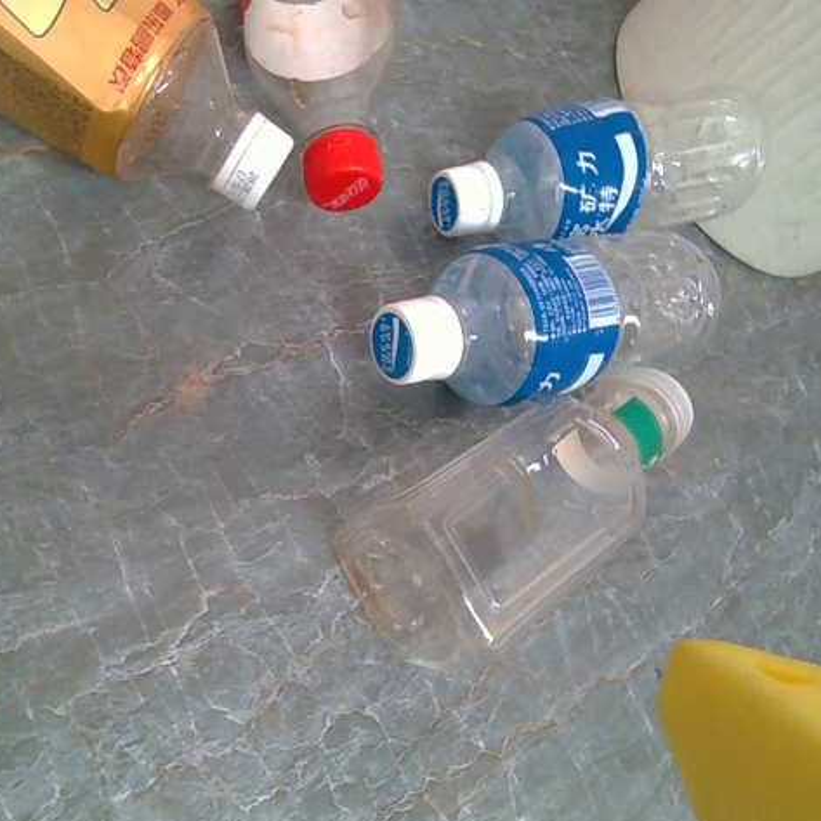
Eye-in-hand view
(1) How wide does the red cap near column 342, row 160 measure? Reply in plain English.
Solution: Looks like 1.1 in.
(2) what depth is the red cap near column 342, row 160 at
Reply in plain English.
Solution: Roughly 9.8 in from the viewpoint.
